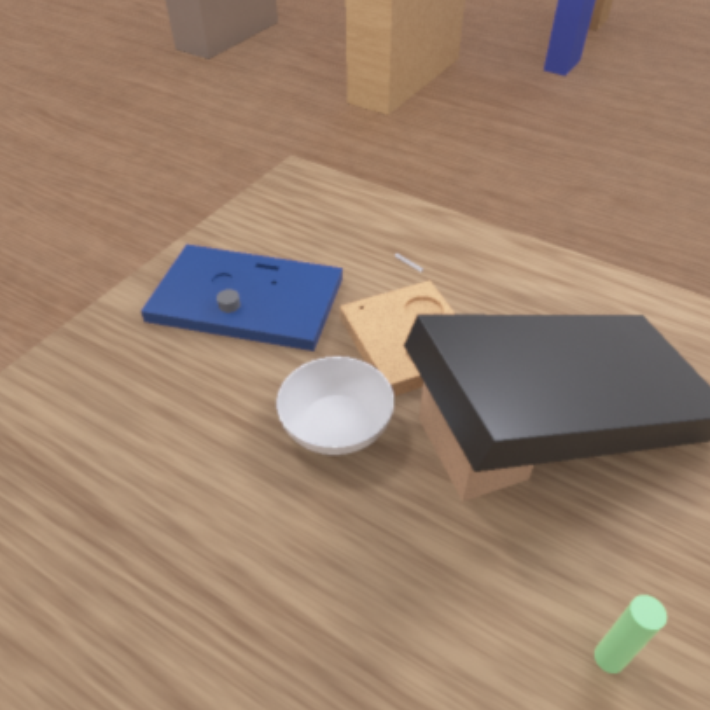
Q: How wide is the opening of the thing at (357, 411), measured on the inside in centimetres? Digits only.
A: 8.5
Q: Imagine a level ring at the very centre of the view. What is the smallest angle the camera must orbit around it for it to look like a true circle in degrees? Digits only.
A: 43
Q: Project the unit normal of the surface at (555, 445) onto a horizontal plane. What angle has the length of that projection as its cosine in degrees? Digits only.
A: 0
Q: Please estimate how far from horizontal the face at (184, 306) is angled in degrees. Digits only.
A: 0
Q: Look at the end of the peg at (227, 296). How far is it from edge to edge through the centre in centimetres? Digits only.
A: 1.9
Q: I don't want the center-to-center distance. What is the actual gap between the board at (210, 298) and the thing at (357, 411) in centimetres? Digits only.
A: 3.9
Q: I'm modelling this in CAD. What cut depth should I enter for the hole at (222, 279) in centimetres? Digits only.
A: 0.3
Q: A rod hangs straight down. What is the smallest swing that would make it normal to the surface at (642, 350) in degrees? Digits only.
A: 18
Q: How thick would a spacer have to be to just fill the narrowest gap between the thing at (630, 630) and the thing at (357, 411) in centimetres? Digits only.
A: 19.1
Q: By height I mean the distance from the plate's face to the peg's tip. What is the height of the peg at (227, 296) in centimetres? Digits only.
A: 1.0
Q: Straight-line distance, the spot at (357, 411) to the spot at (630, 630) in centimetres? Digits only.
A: 24.5
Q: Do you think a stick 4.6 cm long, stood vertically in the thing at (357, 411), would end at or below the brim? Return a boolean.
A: false
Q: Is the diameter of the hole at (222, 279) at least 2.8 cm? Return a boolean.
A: false
